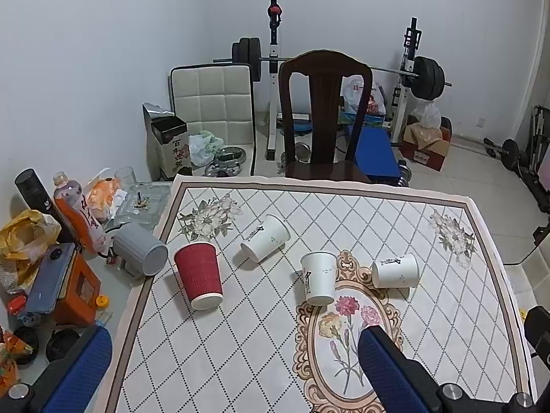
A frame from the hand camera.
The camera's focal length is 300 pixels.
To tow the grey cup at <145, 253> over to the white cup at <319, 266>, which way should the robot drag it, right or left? right
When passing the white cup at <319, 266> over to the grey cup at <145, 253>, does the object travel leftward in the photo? yes
